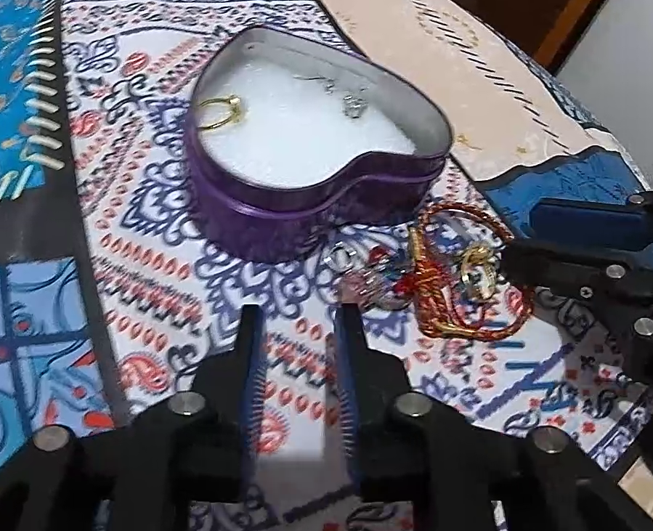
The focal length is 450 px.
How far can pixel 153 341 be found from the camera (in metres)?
0.131

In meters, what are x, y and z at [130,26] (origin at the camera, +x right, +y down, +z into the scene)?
(-0.101, -0.121, 0.189)

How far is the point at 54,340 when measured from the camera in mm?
119

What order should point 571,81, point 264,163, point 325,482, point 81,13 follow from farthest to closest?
point 571,81 > point 81,13 > point 264,163 > point 325,482

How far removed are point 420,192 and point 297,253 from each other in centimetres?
5.1

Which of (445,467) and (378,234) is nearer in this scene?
(445,467)

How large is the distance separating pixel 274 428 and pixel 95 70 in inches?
6.85

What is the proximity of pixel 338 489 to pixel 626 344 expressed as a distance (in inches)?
3.59

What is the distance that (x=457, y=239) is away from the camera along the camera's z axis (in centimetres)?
17.3

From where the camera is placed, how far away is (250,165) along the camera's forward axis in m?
0.137

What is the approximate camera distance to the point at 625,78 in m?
0.891

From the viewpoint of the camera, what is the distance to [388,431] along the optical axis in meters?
0.079

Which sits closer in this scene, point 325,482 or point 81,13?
point 325,482

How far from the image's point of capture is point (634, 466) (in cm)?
11.3

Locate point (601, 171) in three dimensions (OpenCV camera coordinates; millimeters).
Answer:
(172, -53, 235)

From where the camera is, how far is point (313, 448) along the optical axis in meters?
0.121

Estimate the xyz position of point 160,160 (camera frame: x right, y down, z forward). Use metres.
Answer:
(-0.063, -0.039, 0.157)

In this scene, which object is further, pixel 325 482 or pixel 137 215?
pixel 137 215

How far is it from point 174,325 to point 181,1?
0.644ft

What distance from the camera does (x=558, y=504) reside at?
0.184 feet

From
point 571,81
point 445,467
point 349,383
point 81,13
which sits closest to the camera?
point 445,467

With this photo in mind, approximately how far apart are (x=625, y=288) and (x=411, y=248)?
0.262 ft

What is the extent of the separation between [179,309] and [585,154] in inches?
10.26
